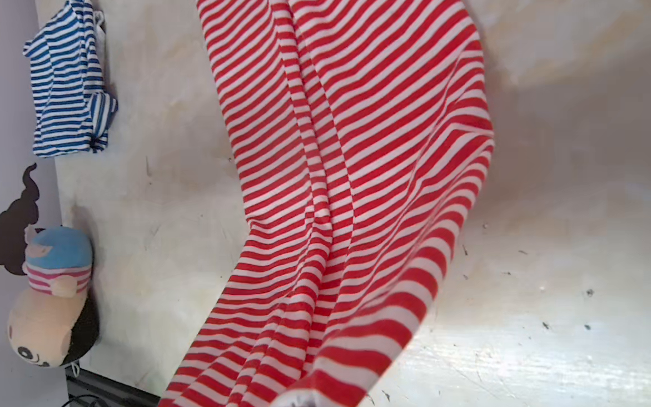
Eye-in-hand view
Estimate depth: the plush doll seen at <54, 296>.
478 mm

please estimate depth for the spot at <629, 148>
164 mm

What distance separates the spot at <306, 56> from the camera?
264 mm

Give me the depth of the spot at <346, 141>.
242 mm

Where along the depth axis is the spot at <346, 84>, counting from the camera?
240 mm

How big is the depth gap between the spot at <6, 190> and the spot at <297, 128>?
333 mm

